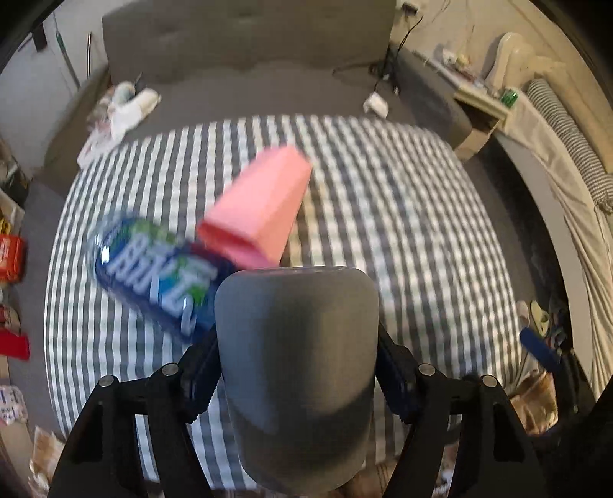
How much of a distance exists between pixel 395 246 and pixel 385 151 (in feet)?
0.43

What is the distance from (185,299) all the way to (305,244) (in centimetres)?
11.9

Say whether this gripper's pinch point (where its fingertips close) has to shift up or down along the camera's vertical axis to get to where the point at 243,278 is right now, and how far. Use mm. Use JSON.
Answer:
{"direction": "up", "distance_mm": 29}

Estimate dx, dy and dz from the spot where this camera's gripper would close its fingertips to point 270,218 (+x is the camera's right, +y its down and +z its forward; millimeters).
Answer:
(-18, -64, 22)

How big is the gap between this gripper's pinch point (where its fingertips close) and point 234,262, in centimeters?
5.9

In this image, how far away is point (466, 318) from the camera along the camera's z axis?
19.7cm

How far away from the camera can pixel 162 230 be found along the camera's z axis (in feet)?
0.46

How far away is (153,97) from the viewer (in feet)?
1.76

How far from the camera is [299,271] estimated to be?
8.5 cm

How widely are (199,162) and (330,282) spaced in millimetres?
226

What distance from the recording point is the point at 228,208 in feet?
0.48

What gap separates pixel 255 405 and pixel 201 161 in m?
0.25

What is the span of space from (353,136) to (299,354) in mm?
276

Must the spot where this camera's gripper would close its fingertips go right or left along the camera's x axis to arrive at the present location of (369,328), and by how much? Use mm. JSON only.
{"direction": "right", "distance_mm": 26}

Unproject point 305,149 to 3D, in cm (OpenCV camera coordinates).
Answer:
(0.9, -12.9, 24.8)

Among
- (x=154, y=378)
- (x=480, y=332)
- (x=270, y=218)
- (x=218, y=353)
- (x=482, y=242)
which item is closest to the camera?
(x=154, y=378)

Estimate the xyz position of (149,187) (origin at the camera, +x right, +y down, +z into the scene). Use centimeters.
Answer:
(-16.5, -8.3, 21.5)

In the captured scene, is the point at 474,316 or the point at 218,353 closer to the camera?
the point at 218,353

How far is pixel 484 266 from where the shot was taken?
0.732 feet

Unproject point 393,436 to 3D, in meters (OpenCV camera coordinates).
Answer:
(0.083, 0.152, 0.153)

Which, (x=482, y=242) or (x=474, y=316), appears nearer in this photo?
(x=474, y=316)

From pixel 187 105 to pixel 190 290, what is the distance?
28.79 inches

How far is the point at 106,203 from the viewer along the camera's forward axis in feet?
0.67

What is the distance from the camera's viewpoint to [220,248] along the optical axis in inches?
6.30

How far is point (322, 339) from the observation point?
7.3 centimetres

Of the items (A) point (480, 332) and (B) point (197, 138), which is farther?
(B) point (197, 138)

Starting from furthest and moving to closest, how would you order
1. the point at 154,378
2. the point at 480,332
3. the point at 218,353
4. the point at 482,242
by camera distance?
the point at 482,242, the point at 480,332, the point at 218,353, the point at 154,378
